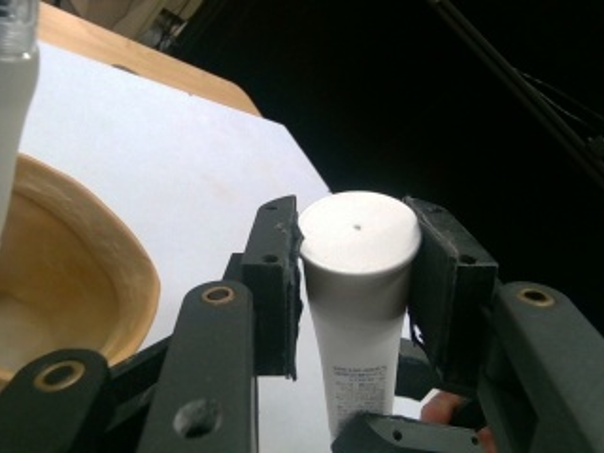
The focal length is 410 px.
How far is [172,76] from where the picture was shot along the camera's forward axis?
19.07 inches

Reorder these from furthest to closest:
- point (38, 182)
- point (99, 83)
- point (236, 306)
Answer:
point (99, 83) > point (38, 182) > point (236, 306)

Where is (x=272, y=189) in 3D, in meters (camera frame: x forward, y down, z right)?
(0.440, -0.039, -0.031)

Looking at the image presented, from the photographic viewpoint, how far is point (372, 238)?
0.322 ft

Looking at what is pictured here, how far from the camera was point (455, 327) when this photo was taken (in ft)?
0.265

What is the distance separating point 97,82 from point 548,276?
108.5cm

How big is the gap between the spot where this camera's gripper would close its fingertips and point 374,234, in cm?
1.4

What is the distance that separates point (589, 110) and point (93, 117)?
118.8 centimetres

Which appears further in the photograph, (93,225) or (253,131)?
(253,131)

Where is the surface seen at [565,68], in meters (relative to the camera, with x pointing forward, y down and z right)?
(1.059, -0.415, 0.692)

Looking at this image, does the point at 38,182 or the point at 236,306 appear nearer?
the point at 236,306

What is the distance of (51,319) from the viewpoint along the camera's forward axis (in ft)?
0.527

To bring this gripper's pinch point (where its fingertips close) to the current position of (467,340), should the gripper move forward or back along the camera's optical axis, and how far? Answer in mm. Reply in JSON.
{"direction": "back", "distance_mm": 30}

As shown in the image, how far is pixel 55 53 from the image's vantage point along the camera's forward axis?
0.310 m

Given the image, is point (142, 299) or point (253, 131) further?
point (253, 131)

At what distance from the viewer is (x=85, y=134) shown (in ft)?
0.913

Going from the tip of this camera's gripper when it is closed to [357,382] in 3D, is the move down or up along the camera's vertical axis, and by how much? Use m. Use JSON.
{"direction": "down", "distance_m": 0.045}

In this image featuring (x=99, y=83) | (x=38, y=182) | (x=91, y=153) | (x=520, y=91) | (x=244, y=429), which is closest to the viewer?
(x=244, y=429)

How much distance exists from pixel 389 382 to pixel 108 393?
3.71 inches

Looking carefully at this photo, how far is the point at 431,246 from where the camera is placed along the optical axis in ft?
0.293

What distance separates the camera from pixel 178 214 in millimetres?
299

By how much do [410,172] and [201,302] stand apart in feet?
3.710

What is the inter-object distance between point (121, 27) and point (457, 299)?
1.909 m

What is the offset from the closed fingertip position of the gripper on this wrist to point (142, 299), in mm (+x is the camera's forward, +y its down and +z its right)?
(20, 21, -62)

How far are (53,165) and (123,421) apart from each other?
0.228m

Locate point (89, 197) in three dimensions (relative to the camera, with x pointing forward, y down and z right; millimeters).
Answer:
(137, -10, -71)

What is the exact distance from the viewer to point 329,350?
0.115m
